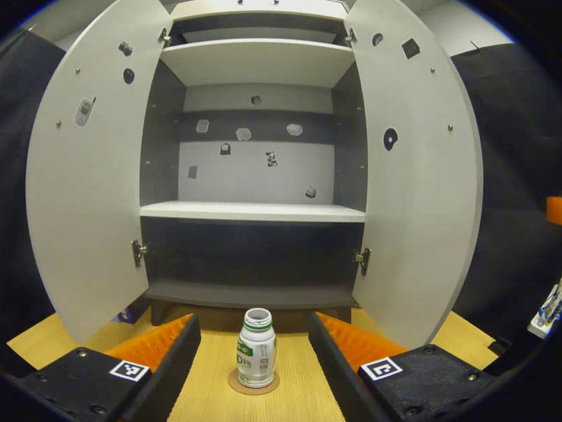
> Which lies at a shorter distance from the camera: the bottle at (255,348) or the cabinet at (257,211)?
the bottle
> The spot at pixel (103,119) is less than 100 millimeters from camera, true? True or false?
false
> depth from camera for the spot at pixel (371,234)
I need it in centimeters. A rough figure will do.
around 40 centimeters
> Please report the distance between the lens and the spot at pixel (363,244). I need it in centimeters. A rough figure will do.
around 43 centimeters
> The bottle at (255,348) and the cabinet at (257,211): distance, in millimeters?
around 286 millimeters
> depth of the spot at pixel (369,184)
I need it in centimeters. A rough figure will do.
around 41 centimeters
